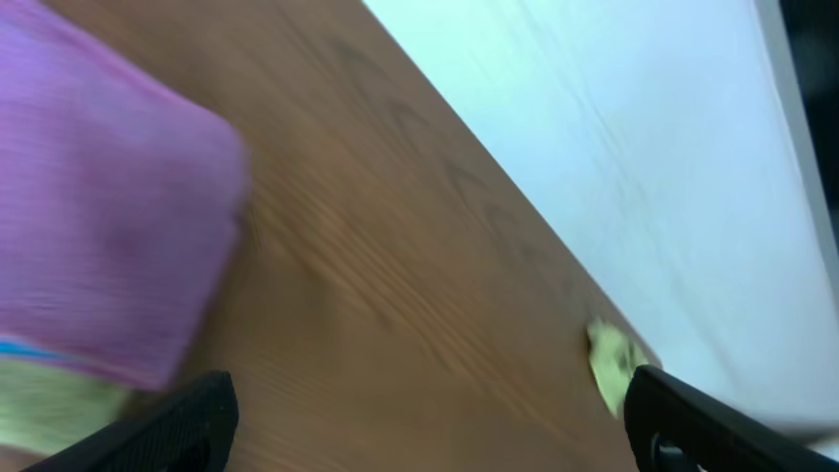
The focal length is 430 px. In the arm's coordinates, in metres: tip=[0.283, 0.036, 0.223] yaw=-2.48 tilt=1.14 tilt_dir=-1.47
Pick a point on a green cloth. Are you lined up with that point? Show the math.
Green cloth: pixel (59, 404)
Going straight down, the gripper lands at: (120, 406)
Error right in the image ≈ -0.025 m
Error up in the image ≈ 0.000 m
Image right, in the arm's axes = (cos(yaw), sin(yaw)) = (cos(-2.48), sin(-2.48)) = (-0.789, -0.614)
Image up, in the arm's axes = (-sin(yaw), cos(yaw)) = (0.614, -0.789)
Move = error right × image right + error up × image up = -0.025 × (-0.789, -0.614) + 0.000 × (0.614, -0.789) = (0.020, 0.015) m
Goal = tip + move = (0.283, 0.036) + (0.020, 0.015) = (0.303, 0.051) m
Length of the move = √(0.020² + 0.015²) = 0.025 m
Lined up (within 0.02 m)? 0.025 ≥ 0.02, so no
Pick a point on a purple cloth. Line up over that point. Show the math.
Purple cloth: pixel (123, 172)
Going straight down, the gripper lands at: (120, 406)
Error right in the image ≈ -0.044 m
Error up in the image ≈ 0.089 m
Image right, in the arm's axes = (cos(yaw), sin(yaw)) = (cos(-2.48), sin(-2.48)) = (-0.789, -0.614)
Image up, in the arm's axes = (-sin(yaw), cos(yaw)) = (0.614, -0.789)
Move = error right × image right + error up × image up = -0.044 × (-0.789, -0.614) + 0.089 × (0.614, -0.789) = (0.089, -0.043) m
Goal = tip + move = (0.283, 0.036) + (0.089, -0.043) = (0.372, -0.007) m
Length of the move = √(0.089² + (-0.043)²) = 0.099 m
Already lined up (within 0.02 m)? 0.099 ≥ 0.02, so no
